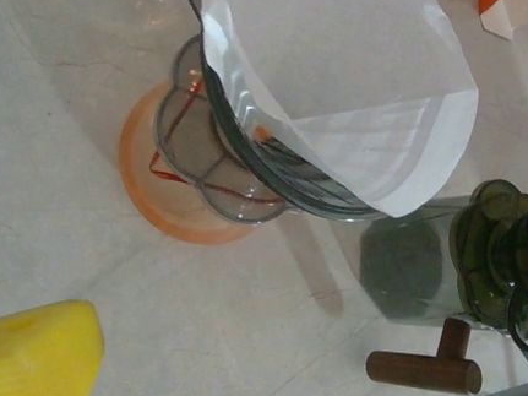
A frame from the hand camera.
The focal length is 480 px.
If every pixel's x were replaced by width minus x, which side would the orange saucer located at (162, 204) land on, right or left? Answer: Right
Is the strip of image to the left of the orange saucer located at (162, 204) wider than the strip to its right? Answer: No
